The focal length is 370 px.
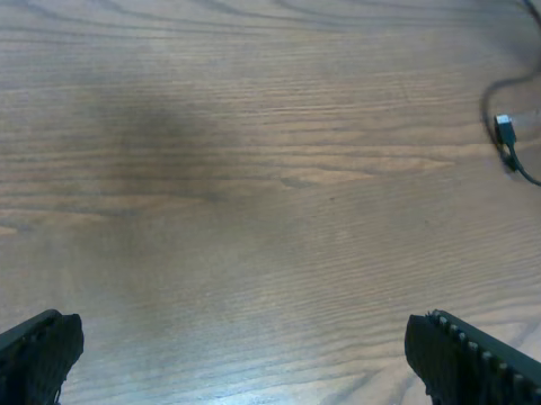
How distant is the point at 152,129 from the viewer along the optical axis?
352 mm

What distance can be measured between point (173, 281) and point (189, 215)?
2.43 inches

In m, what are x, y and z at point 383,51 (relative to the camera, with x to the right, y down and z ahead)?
(0.139, -0.188, 0.461)

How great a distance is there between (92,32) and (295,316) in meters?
0.352

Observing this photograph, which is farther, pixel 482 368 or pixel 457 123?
pixel 457 123

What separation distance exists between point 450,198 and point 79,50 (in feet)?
1.389

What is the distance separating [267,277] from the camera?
33.5 centimetres

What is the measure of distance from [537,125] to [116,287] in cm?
53.1

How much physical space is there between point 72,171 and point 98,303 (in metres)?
0.121

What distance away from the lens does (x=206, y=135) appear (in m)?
0.364

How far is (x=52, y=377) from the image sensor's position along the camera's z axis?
0.260 feet

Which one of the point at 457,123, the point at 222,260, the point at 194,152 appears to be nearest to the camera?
the point at 222,260

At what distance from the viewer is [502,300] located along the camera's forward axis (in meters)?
0.390

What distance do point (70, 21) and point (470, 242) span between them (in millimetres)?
482

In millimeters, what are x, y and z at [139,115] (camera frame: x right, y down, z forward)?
(-130, -86, 353)

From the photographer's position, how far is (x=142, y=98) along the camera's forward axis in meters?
0.360

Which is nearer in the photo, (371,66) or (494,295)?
(494,295)

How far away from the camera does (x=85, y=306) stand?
0.289 metres

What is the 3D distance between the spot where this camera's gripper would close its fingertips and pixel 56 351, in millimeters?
44

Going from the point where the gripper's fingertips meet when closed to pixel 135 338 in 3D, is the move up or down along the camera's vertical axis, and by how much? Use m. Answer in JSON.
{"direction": "down", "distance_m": 0.077}

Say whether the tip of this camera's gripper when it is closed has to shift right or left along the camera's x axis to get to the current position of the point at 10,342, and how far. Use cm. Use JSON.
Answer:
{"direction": "left", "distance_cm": 4.5}

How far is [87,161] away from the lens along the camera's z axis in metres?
0.326

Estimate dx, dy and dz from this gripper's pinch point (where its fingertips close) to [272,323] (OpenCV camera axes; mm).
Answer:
(8, 73, 228)

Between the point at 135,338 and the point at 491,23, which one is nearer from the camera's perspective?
the point at 135,338

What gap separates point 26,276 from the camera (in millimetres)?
284

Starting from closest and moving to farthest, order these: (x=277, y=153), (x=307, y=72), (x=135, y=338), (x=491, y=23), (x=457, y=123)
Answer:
(x=135, y=338) < (x=277, y=153) < (x=307, y=72) < (x=457, y=123) < (x=491, y=23)

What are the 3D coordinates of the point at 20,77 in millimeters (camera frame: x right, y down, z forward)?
(-241, -121, 335)
